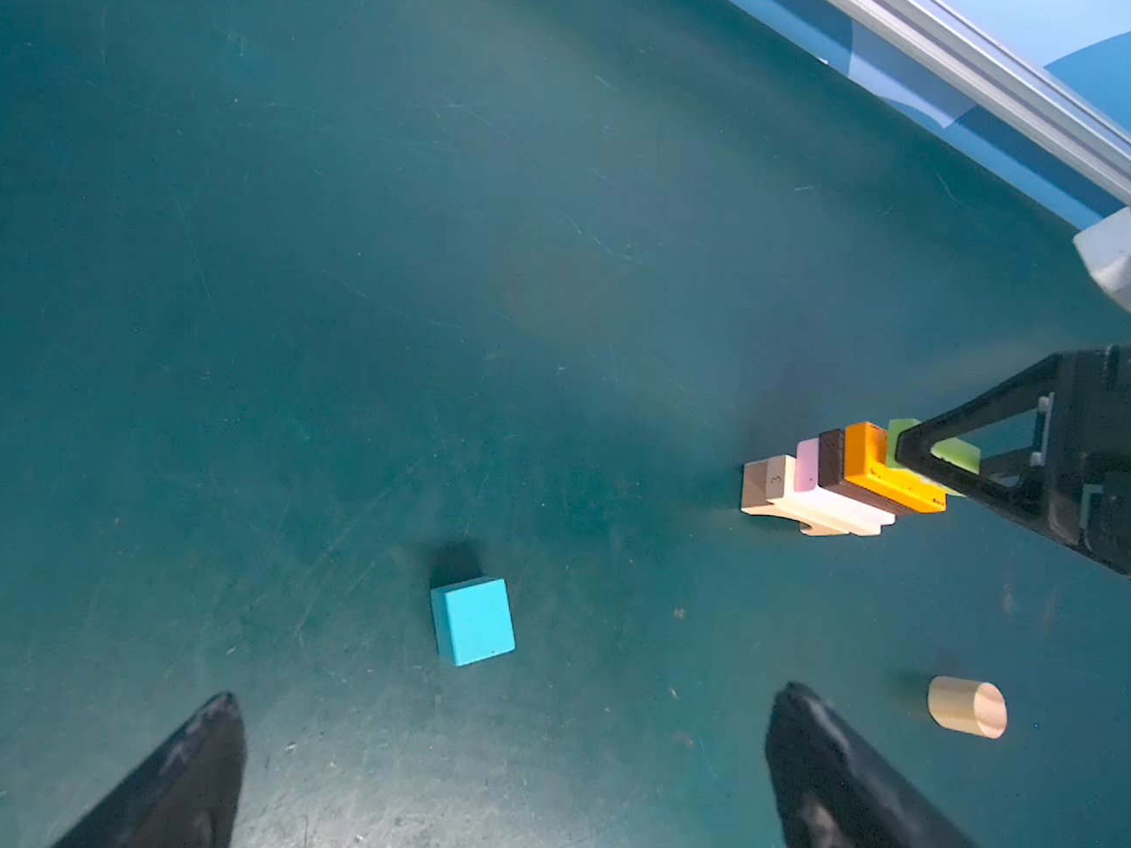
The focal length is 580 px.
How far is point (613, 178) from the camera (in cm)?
39.1
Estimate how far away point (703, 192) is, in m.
0.419
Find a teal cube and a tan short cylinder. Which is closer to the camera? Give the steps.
Teal cube: pixel (473, 607), depth ≈ 26.5 cm
Tan short cylinder: pixel (964, 705), depth ≈ 36.6 cm
Depths: 26.5 < 36.6
Closer: teal cube
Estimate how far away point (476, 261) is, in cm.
33.8
